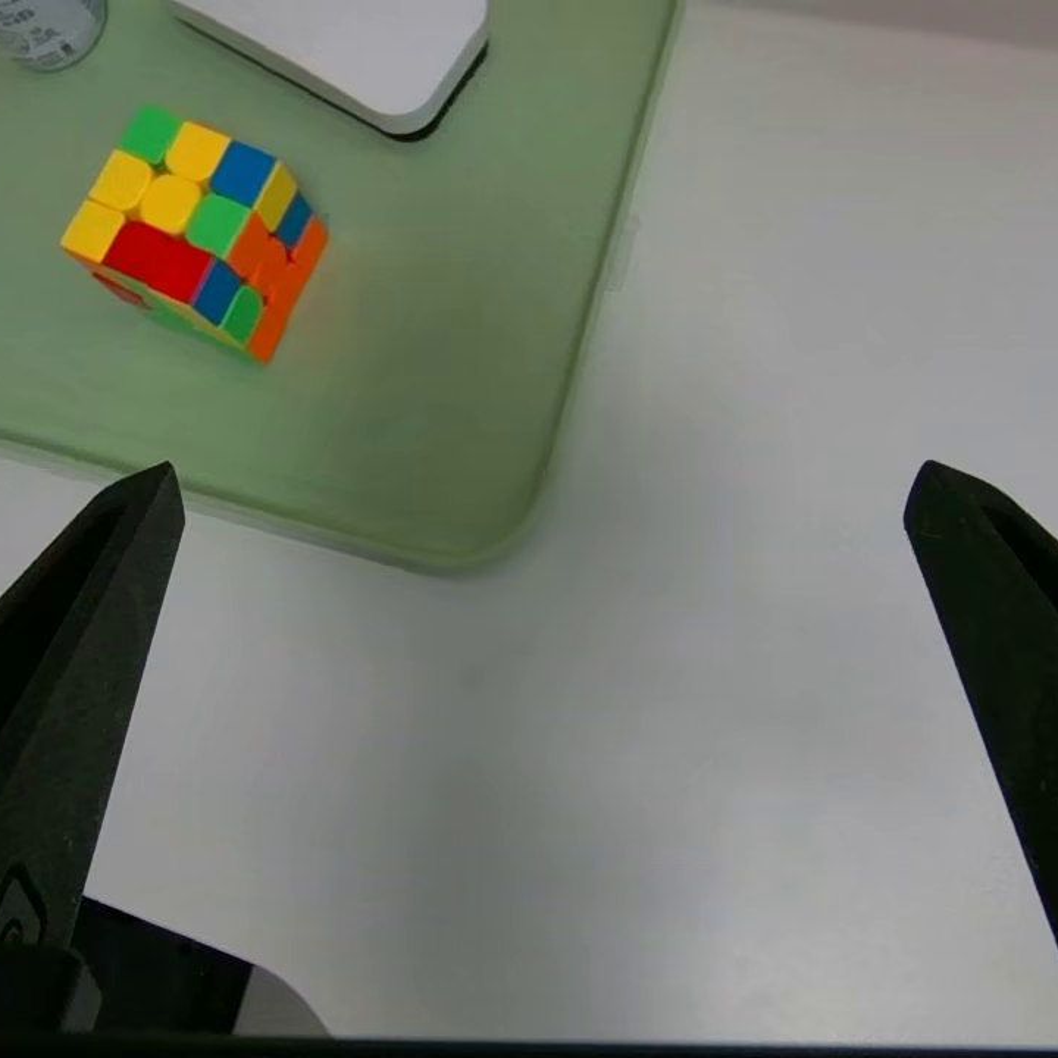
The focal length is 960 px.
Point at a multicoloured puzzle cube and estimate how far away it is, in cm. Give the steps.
Pixel: (193, 232)
Opposite edges: (97, 179), (305, 283)
Span in pixels = √((305 − 97)² + (283 − 179)²) = 233 px
Physical span ≈ 7.4 cm
Distance = focal length × physical span ÷ span in pixels = 960 × 7.4 ÷ 233 = 30.5 cm
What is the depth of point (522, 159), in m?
0.341
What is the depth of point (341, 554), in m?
0.332
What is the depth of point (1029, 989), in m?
0.274
